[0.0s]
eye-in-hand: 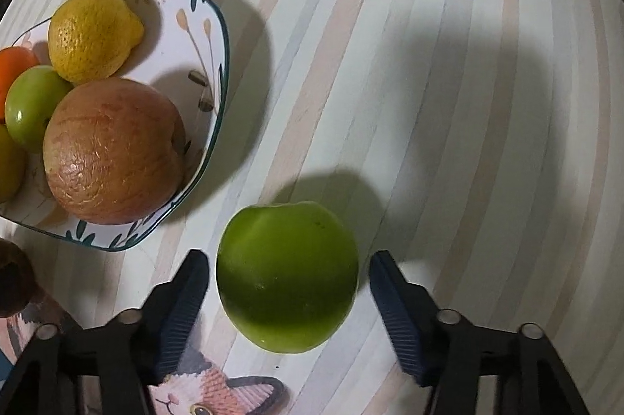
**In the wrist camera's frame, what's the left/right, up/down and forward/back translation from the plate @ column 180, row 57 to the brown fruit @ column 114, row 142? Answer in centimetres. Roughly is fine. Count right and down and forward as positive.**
(+0, +5, -6)

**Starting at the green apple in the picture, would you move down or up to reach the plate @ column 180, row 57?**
up

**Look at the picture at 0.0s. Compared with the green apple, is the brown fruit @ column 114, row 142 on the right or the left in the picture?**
left

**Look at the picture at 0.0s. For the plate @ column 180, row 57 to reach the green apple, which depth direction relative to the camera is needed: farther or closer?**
closer

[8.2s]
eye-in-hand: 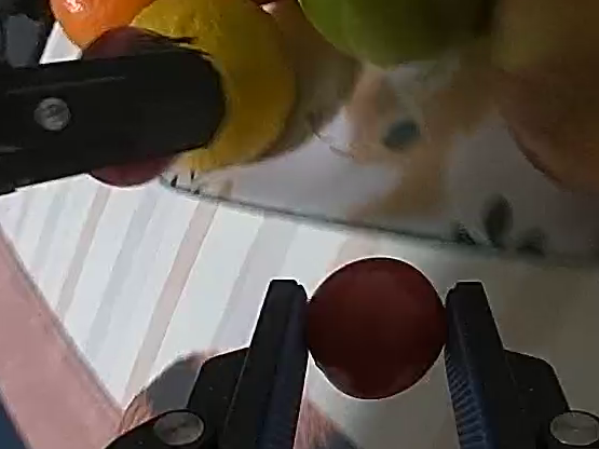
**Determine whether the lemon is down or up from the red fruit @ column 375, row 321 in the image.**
up

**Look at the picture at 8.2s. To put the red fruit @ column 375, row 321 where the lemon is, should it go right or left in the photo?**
left

